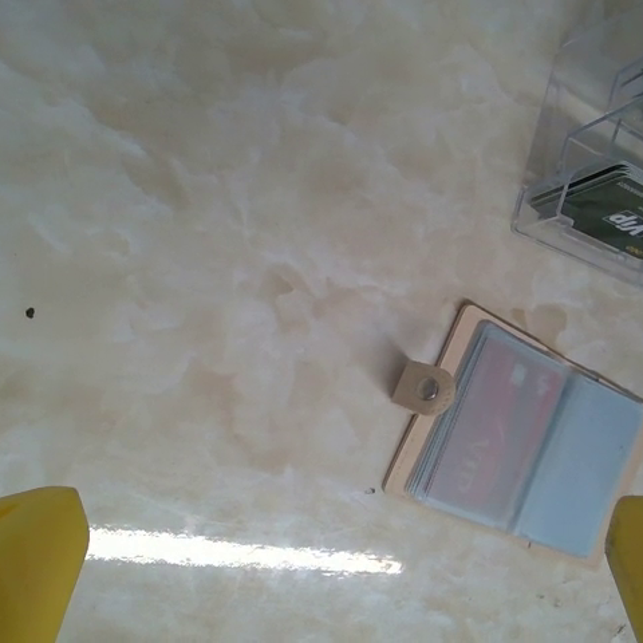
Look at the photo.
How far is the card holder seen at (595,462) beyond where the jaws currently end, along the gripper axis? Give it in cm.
16.9cm
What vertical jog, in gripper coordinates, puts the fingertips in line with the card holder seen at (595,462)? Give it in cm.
down: 13.1cm
